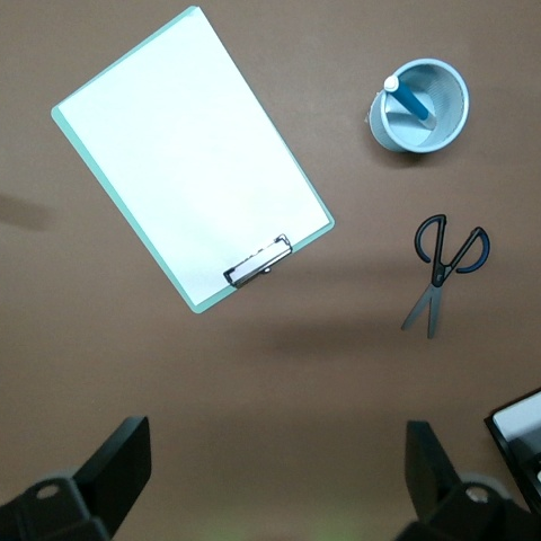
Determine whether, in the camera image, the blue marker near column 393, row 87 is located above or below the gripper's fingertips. above
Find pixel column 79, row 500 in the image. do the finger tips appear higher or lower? higher
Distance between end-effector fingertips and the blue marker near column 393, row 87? 36 cm
